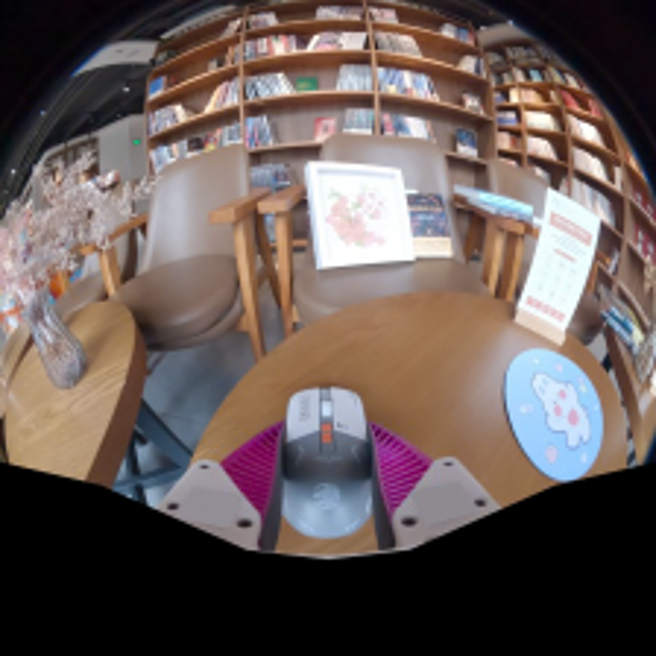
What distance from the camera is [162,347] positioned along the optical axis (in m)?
0.54

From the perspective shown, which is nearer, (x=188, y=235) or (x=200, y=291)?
(x=200, y=291)

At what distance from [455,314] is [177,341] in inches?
23.06

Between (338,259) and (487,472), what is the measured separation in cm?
57.4

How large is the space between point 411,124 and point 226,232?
1357mm

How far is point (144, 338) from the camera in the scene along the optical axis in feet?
1.65

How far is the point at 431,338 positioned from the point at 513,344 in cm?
12.8

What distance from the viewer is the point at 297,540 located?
0.440 ft

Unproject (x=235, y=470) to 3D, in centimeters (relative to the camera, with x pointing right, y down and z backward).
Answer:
(-4.1, 6.3, -9.5)

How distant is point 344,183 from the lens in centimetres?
61.0

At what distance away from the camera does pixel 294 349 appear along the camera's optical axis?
0.955 feet

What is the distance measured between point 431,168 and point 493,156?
1.18 m

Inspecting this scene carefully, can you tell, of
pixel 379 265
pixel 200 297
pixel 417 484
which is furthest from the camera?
pixel 379 265

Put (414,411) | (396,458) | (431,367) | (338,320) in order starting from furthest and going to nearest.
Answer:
(338,320)
(431,367)
(414,411)
(396,458)

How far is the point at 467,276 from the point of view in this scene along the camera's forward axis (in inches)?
24.59

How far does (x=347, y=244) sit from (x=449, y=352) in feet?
1.47

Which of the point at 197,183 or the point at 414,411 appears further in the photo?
the point at 197,183

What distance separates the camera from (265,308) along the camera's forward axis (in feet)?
4.25

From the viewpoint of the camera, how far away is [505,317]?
33.0 cm

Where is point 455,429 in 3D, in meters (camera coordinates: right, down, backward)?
(0.118, 0.094, -0.203)

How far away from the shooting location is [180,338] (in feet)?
1.77

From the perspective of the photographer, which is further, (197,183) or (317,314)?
(197,183)

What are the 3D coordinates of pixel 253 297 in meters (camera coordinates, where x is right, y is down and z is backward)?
(-0.204, -0.081, -0.677)
